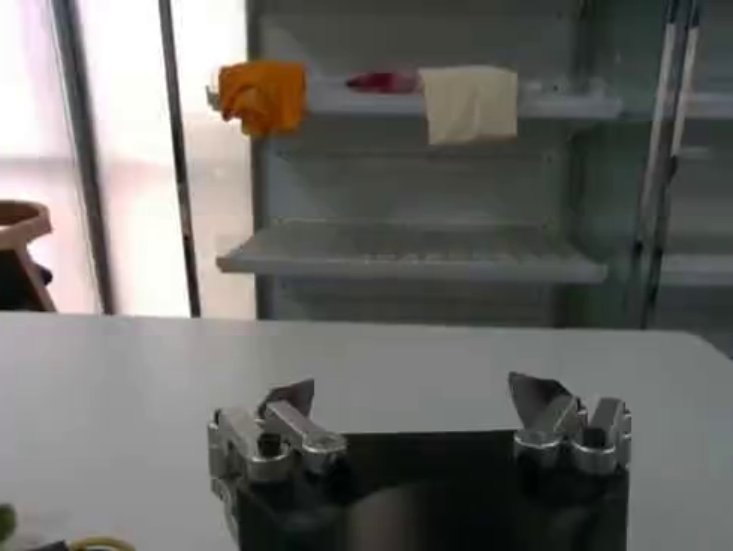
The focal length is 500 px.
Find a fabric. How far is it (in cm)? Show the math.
Location: (468, 92)
Edges: (426, 107), (516, 100)
Size in the image = √((516 - 426)² + (107 - 100)²) = 90 px
Physical size ≈ 19.0 cm
Depth = focal length × physical size / size in the image = 500 × 19.0 / 90 = 105.6 cm
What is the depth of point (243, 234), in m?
1.75
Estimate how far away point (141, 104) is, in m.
1.67
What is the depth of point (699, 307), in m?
1.48
